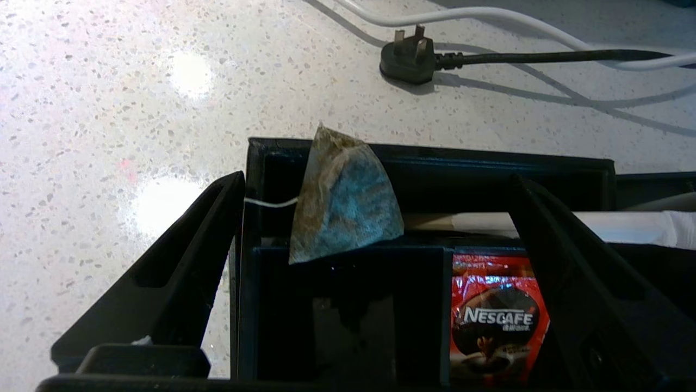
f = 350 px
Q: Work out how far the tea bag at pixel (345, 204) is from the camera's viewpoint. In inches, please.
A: 4.4 inches
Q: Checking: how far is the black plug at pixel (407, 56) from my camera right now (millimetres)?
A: 253 millimetres
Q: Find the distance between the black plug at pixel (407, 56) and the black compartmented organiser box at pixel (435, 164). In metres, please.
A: 0.140 metres
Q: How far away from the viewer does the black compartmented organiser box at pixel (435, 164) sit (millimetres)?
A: 144 millimetres
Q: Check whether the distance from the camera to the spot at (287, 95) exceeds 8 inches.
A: yes
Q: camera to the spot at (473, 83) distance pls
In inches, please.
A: 11.0 inches
